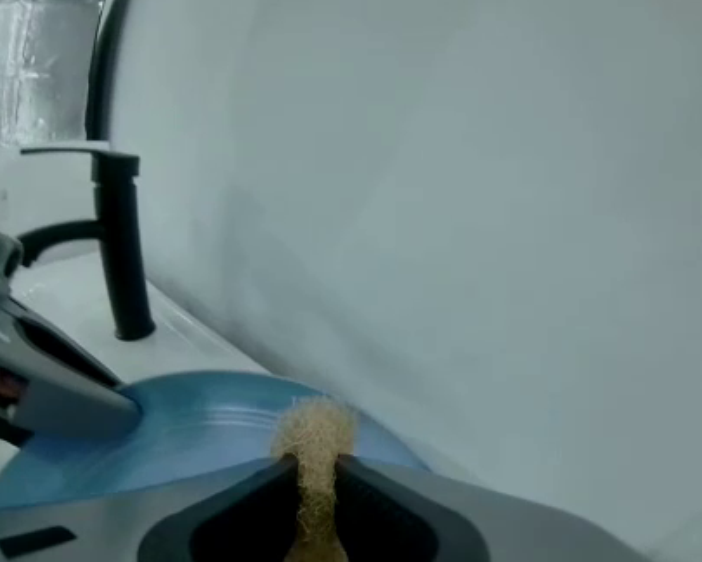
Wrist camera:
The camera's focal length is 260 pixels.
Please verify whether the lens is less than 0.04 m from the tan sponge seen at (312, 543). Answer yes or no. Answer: no
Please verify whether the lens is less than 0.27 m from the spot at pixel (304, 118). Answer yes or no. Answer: yes
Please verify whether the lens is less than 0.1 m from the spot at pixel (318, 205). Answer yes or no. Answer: no
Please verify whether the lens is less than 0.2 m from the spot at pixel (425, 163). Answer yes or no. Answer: yes
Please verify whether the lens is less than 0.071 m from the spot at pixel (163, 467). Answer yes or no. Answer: no
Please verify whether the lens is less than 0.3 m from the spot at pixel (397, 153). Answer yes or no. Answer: yes
